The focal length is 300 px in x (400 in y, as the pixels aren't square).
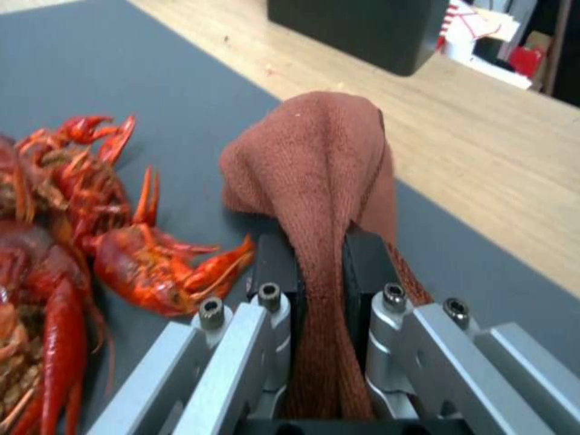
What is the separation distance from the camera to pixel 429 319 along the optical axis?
0.07m

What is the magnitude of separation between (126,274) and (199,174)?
100 mm

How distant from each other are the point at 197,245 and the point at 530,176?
0.28 m

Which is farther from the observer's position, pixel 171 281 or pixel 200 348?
pixel 171 281

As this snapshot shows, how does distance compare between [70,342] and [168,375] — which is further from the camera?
[70,342]

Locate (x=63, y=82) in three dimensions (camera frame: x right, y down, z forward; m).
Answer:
(-0.227, -0.103, 0.295)

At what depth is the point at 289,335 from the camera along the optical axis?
3.61 inches

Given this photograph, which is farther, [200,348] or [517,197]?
[517,197]

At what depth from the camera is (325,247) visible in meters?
0.11

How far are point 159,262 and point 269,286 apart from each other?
2.99 inches

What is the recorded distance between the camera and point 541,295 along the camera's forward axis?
0.19 meters

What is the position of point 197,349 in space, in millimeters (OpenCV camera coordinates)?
(-24, 26, 78)

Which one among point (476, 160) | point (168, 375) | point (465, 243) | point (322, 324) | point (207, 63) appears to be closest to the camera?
point (168, 375)

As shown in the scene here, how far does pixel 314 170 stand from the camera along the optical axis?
0.392ft

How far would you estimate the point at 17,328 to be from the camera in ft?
0.36

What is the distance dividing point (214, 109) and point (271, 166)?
0.604 feet

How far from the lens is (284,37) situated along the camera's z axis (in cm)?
40.8

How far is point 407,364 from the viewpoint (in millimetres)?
80

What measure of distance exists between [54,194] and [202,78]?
0.642ft

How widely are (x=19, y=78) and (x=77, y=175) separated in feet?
0.70

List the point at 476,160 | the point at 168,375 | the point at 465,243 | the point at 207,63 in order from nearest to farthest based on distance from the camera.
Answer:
1. the point at 168,375
2. the point at 465,243
3. the point at 476,160
4. the point at 207,63

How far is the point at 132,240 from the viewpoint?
0.482ft

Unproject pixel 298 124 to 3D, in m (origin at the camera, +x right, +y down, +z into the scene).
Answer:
(0.004, -0.031, 0.128)
